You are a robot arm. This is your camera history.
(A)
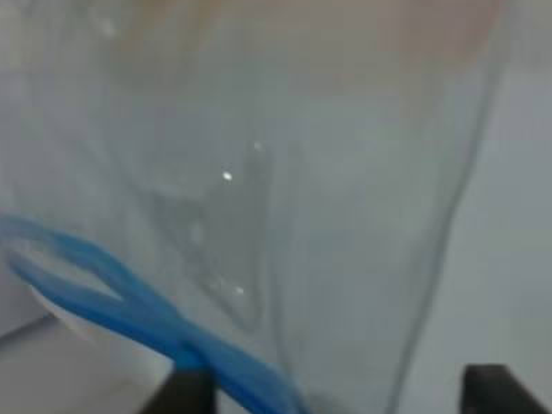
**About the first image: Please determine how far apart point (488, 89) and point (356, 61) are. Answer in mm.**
47 millimeters

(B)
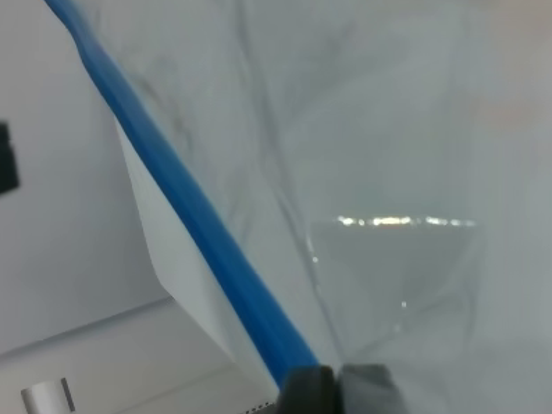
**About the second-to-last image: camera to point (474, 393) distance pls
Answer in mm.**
106 millimeters

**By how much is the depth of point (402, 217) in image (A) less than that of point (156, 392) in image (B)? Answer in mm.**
945 millimeters

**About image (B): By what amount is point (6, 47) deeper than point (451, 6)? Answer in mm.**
474 millimeters

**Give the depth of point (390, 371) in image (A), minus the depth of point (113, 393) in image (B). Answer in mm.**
-879 millimeters

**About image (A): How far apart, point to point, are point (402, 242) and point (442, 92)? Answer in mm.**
52 millimeters

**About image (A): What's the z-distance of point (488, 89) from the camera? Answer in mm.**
174 millimeters

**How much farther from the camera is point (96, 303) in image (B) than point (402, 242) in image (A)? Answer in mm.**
601 millimeters

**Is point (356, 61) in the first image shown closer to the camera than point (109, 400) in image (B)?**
Yes

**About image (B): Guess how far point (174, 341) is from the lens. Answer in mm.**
1144 millimeters

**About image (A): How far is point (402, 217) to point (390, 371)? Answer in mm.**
59 millimeters

